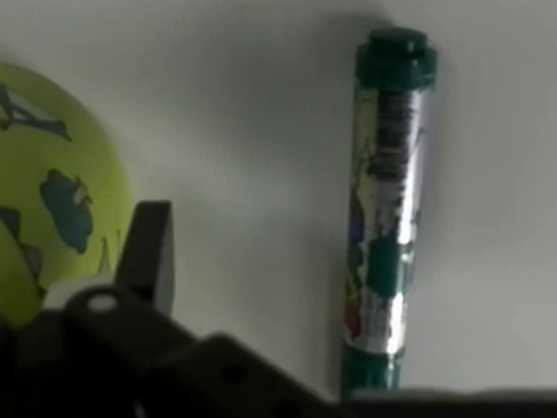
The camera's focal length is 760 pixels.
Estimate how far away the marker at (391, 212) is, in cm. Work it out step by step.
Actual size ≈ 1.8 cm
Opposite edges: (348, 210), (418, 214)
Apparent size = √((418 - 348)² + (214 - 210)²) = 70 px
Depth = focal length × actual size / apparent size = 760 × 1.8 / 70 = 19.5 cm
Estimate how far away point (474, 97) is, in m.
0.195
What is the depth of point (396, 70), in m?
0.180
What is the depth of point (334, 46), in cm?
19.3
